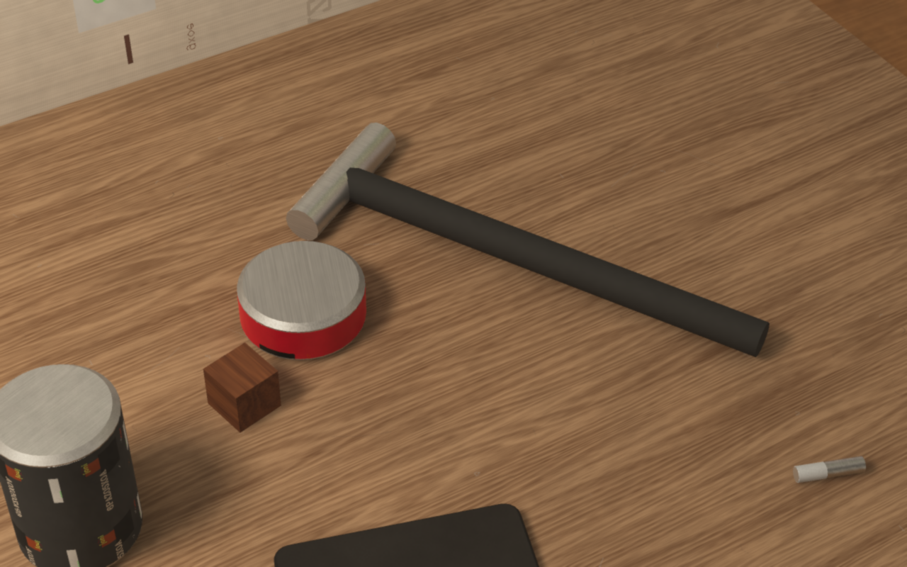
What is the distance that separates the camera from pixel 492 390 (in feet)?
3.474

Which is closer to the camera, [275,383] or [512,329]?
[275,383]

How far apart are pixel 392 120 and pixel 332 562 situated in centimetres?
41.7

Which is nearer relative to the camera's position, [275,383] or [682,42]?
[275,383]

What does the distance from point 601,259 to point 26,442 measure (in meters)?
0.418

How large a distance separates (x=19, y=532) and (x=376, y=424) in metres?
0.231

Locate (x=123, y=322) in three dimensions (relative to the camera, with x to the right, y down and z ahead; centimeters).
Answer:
(-22.2, 2.6, 109.6)

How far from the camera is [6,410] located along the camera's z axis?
897 mm

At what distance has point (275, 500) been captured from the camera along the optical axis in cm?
99.3

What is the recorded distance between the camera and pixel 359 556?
95.5 centimetres

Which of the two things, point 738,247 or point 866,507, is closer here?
point 866,507

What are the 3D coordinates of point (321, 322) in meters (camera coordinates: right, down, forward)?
(-0.086, 0.025, 1.053)

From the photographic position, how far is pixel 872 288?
113.1 cm

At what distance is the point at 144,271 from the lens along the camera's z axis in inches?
44.51

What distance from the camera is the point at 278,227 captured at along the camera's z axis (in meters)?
1.164

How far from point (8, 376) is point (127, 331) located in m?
0.083

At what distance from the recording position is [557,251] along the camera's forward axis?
1.115 metres
